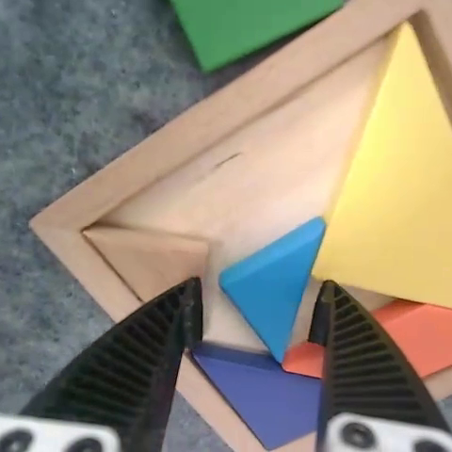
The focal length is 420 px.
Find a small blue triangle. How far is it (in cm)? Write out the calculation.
Pixel: (273, 282)
Endpoints: (229, 267), (304, 291)
Span in pixels = √((304 − 229)² + (291 − 267)²) = 79 px
True span ≈ 2.4 cm
Distance = focal length × true span / span in pixels = 420 × 2.4 / 79 = 12.8 cm
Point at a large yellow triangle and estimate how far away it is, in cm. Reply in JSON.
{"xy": [405, 208], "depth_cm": 11.8}
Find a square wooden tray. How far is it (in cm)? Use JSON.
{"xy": [113, 194], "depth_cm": 11.5}
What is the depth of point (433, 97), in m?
0.107
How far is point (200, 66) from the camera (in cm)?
10.8
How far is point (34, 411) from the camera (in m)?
0.078
